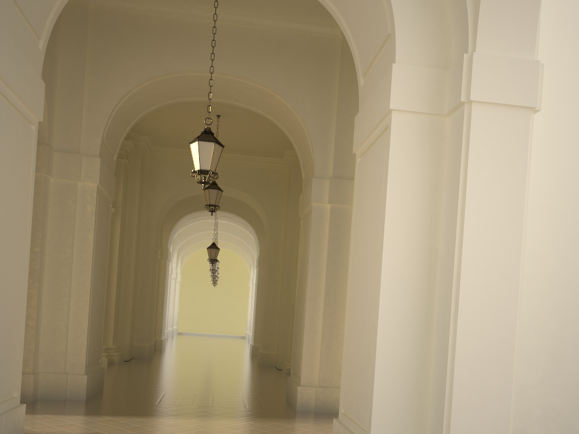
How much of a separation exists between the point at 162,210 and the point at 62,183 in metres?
9.18

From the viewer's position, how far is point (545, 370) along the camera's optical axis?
269 inches

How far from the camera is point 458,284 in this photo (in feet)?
16.5

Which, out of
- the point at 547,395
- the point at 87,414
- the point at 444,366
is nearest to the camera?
the point at 444,366

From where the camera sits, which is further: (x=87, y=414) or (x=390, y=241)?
(x=87, y=414)

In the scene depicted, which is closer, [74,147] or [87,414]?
[87,414]

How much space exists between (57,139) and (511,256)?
742 cm

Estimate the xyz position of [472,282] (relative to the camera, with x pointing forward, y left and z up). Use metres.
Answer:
(5.03, -1.61, -0.57)

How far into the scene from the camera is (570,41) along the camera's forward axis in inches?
298

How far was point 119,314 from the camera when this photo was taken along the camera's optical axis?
16.4 metres

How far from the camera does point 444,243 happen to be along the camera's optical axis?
17.6ft

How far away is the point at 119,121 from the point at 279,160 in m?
8.66

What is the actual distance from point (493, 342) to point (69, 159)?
24.0ft

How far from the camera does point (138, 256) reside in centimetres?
1765

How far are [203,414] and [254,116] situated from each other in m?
8.65

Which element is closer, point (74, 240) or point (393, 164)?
point (393, 164)

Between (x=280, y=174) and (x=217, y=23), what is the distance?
8741 mm

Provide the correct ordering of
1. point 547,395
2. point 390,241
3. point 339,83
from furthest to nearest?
point 339,83 → point 547,395 → point 390,241

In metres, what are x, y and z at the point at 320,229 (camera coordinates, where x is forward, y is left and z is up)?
(9.96, -0.53, -0.22)

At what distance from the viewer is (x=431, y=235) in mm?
5471

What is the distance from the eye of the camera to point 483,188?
204 inches

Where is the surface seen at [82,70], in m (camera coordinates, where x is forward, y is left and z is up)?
(9.80, 3.36, 2.34)

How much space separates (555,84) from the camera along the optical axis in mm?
7447
